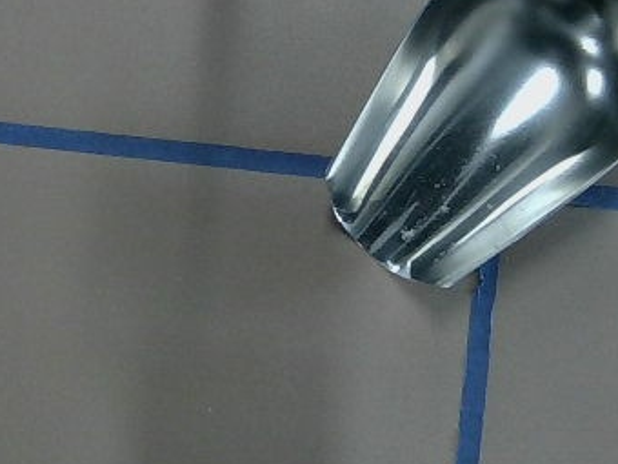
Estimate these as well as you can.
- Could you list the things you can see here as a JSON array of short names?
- ["metal scoop", "blue tape lines", "grey-brown surface"]
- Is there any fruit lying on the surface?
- No, there isn't.
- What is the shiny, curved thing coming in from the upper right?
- It looks like a metal scoop.
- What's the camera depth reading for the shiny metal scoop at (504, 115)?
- 13.4 inches
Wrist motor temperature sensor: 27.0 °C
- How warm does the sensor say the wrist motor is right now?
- The wrist motor temperature reads 27.0 °C.
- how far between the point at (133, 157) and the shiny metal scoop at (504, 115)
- 6.5 inches
